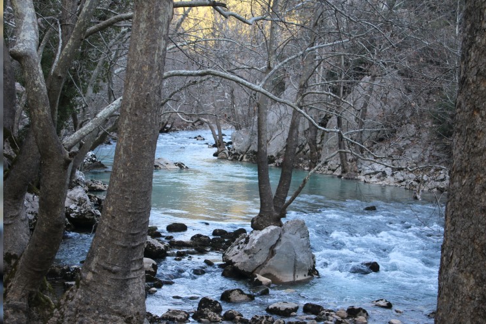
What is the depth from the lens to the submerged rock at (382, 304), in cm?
946.5
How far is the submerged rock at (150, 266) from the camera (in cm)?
1052.3
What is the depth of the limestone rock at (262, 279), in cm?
1050.8
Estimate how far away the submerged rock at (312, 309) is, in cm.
888.3
